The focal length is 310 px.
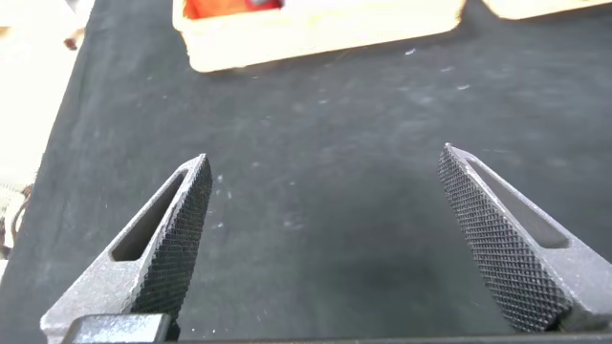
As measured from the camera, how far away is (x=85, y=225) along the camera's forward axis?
12.11 inches

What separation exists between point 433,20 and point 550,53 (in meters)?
0.159

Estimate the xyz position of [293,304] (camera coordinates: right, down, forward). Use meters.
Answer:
(-0.006, 0.112, 0.258)

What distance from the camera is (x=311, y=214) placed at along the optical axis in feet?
0.993

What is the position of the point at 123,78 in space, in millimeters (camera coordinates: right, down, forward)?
(-247, -129, 431)

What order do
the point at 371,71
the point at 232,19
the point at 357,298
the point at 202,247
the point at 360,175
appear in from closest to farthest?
the point at 357,298, the point at 202,247, the point at 360,175, the point at 232,19, the point at 371,71

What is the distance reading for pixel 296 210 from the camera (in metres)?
0.305

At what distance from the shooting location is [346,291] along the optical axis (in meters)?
0.261

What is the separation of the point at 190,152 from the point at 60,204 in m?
0.144

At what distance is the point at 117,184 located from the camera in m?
0.333

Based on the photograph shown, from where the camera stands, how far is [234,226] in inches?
11.78

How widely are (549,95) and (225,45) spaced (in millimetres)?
411

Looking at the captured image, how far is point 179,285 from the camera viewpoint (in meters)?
0.091

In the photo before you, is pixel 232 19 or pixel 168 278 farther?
pixel 232 19

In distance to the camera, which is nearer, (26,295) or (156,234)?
(156,234)

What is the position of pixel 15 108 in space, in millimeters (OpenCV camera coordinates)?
(-1272, -280, 1369)

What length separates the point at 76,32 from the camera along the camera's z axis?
5.424 feet

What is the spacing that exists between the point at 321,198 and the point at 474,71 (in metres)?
0.277

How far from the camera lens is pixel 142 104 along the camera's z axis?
0.399 m

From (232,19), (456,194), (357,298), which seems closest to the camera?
(456,194)

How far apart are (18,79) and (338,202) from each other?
189.0cm

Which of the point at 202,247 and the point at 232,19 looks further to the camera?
the point at 232,19

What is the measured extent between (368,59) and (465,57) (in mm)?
130
